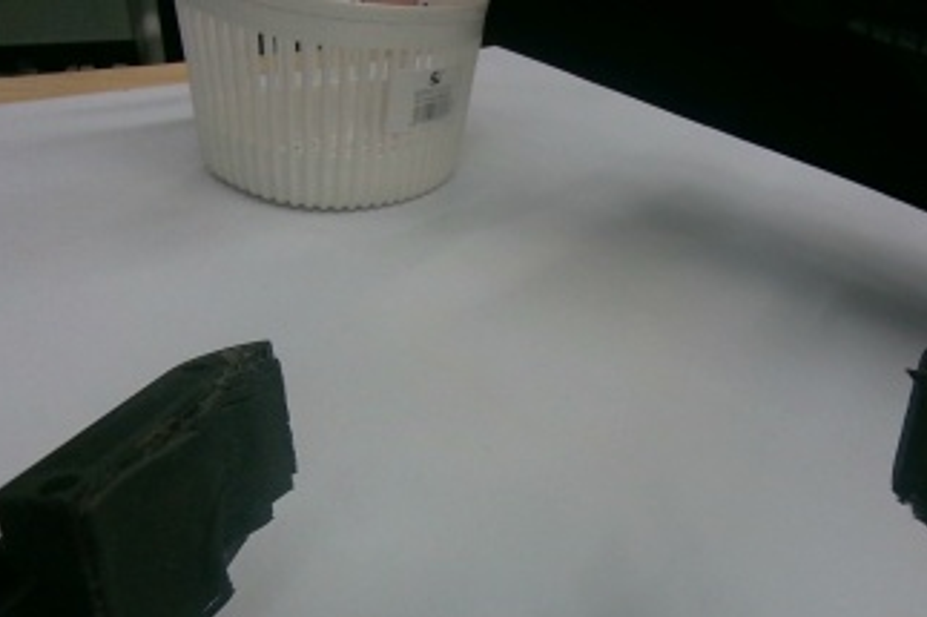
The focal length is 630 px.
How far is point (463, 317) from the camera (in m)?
0.275
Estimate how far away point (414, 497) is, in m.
0.195
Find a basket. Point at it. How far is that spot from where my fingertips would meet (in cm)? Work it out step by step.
Where the fingertips would meet: pixel (584, 386), depth ≈ 11.4 cm
Basket: pixel (331, 78), depth ≈ 27.8 cm
Forward = object depth - fingertip depth = 27.8 - 11.4 = 16.4 cm
Right of the fingertips ≈ -9.9 cm
Down from the fingertips ≈ -12.7 cm
Distance = sqrt(forward^2 + right^2 + down^2) = sqrt(16.4^2 + (-9.9)^2 + (-12.7)^2) = 23.0 cm
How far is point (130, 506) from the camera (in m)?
0.060
